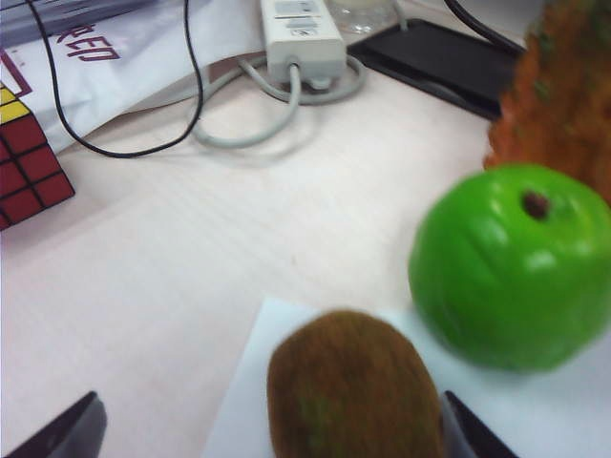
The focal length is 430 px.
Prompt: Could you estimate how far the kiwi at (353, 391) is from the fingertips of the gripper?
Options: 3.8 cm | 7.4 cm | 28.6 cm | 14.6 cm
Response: 3.8 cm

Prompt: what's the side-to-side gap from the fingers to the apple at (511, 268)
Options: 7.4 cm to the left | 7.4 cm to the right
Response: 7.4 cm to the right

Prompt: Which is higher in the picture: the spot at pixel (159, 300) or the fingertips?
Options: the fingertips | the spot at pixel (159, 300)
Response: the spot at pixel (159, 300)

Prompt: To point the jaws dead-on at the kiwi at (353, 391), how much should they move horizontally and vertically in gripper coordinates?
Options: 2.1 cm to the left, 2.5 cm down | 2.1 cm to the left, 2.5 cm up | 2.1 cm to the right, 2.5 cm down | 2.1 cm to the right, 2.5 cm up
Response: 2.1 cm to the right, 2.5 cm down

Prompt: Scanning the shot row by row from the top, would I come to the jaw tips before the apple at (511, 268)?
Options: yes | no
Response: no

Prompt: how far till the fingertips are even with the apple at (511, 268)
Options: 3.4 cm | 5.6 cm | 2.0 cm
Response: 5.6 cm

